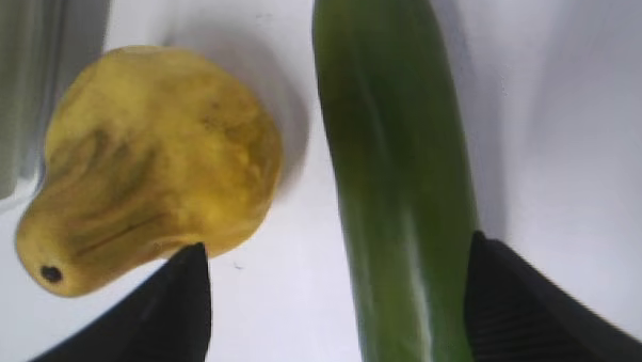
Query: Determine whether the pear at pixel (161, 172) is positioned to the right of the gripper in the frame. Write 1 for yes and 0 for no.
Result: 0
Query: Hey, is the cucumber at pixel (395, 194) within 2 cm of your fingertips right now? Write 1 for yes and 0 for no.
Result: 0
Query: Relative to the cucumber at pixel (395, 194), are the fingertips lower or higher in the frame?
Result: In the frame, the fingertips appear lower than the cucumber at pixel (395, 194).
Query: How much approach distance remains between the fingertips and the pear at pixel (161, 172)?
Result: Roughly 3.3 cm ahead of the tips.
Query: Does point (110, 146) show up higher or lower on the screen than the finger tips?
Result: In the camera image, point (110, 146) appears higher than the finger tips.
